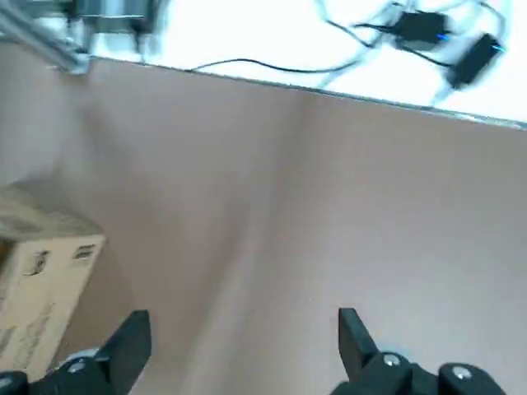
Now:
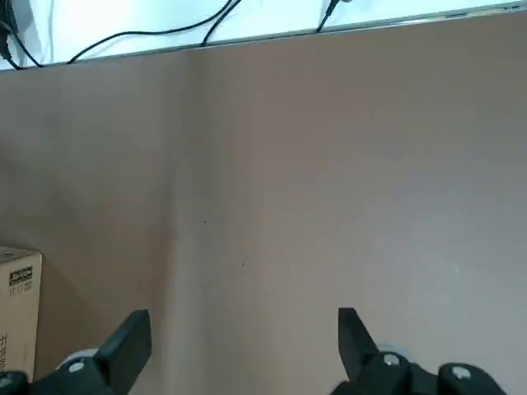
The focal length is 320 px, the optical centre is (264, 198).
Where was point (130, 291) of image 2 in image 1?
[177, 296]
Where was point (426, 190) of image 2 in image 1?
[490, 285]
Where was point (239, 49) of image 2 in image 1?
[348, 104]
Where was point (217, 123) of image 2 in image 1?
[309, 164]
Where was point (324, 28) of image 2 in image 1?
[431, 107]
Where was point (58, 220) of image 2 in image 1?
[131, 208]
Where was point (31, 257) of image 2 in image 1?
[96, 236]
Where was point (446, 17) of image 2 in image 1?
out of view
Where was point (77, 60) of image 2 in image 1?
[197, 71]
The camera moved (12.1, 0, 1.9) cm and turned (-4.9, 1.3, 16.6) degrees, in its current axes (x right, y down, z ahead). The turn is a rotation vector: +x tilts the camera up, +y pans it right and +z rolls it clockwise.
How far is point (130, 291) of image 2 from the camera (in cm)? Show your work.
In image 1: (177, 296)
Lens distortion: small
With the camera's turn undone = (177, 296) rotated by (4.9, -1.3, -16.6) degrees = (199, 289)
Shift in x = 199 - 130 = 69 px
Pixels from centre = 199 - 264 = -65 px
Depth = (focal length * move right - pixels from centre * move ahead) / shift = (320 * 12.1 - (-65) * 1.9) / 69 = (3872 - (-123.5)) / 69 = 3995.5 / 69 = 57.9 cm
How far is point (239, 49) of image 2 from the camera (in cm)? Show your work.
In image 1: (348, 104)
Lens distortion: small
With the camera's turn undone = (348, 104) rotated by (4.9, -1.3, -16.6) degrees = (308, 54)
Shift in x = 308 - 239 = 69 px
Pixels from centre = 308 - 264 = 44 px
Depth = (focal length * move right - pixels from centre * move ahead) / shift = (320 * 12.1 - 44 * 1.9) / 69 = (3872 - 83.6) / 69 = 3788.4 / 69 = 54.9 cm
